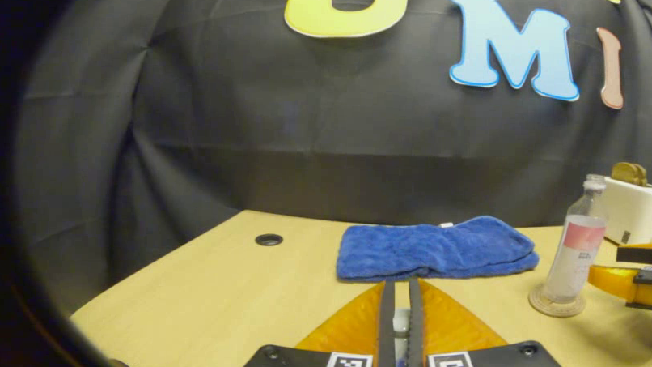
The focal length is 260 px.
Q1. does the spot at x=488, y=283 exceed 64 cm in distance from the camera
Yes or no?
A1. no

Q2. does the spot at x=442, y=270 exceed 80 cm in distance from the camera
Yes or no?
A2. no

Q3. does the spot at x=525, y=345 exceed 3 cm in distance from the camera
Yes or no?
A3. yes

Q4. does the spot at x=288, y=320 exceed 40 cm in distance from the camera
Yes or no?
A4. no

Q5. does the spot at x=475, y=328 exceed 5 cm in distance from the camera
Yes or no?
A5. yes

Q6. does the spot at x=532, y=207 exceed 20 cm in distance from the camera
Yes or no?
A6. yes

